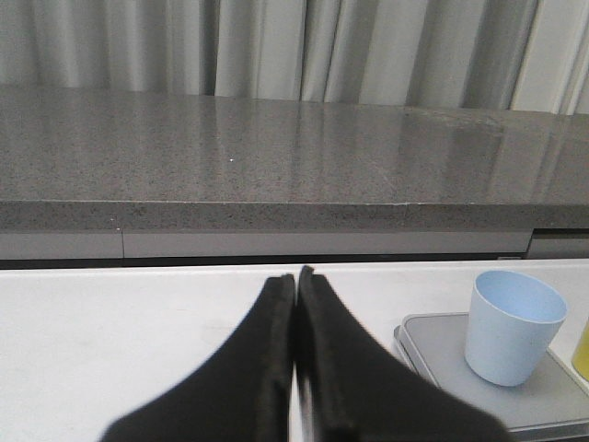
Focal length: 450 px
camera-to-point at column 47, row 35 distance: 1026 mm.
distance from camera to the point at column 240, row 260: 619 mm.
Euclidean the point at column 298, row 382–the point at column 425, row 387: 44 mm.
the point at column 398, row 104 distance from viewpoint: 1225 mm.
3D dist the point at column 38, row 226 to the point at column 47, row 35: 679 mm.
the point at column 398, row 104 → the point at column 240, row 260 length: 781 mm.
nearer the camera, the point at column 425, row 387 or the point at column 38, row 226: The point at column 425, row 387.
